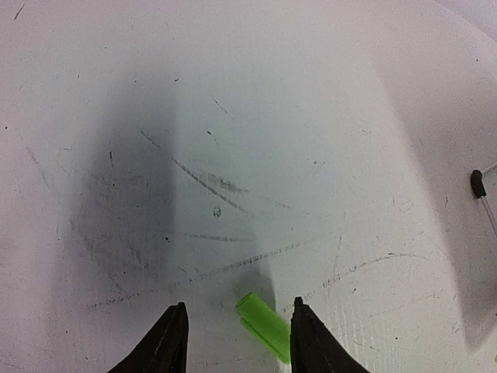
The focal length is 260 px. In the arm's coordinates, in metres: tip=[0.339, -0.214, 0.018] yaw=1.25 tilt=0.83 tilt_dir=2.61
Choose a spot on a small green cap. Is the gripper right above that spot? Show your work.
Small green cap: pixel (264, 326)
Where the gripper would land: (233, 310)
Offset right in the picture ≈ 0.013 m
Offset up in the picture ≈ -0.008 m
Picture right, in the arm's axes = (cos(yaw), sin(yaw)) = (cos(1.25), sin(1.25)) = (0.315, 0.949)
Picture up, in the arm's axes = (-sin(yaw), cos(yaw)) = (-0.949, 0.315)
Move = offset right × picture right + offset up × picture up = 0.013 × (0.315, 0.949) + (-0.008) × (-0.949, 0.315) = (0.012, 0.010) m
Goal = tip + move = (0.339, -0.214) + (0.012, 0.010) = (0.351, -0.204) m
Length of the move = √(0.012² + 0.010²) = 0.016 m
Lined up (within 0.02 m)? 0.016 < 0.02, so yes
